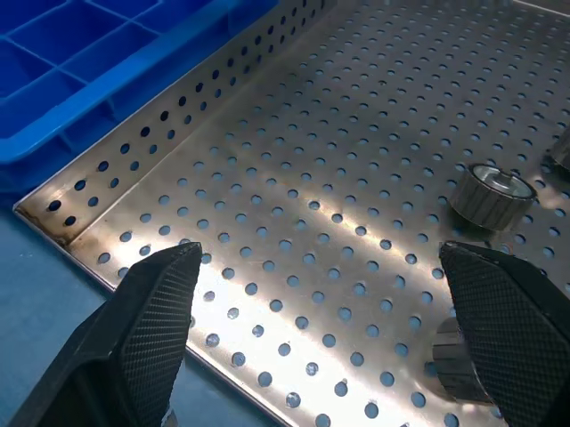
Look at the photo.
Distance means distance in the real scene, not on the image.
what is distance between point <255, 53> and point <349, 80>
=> 3.0in
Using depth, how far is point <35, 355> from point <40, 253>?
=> 2.1in
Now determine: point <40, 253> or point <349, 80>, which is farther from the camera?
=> point <349, 80>
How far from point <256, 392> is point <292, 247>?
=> 2.9in
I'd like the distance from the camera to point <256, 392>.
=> 6.2in
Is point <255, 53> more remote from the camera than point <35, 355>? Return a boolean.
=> true
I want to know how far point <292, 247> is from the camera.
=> 7.7in
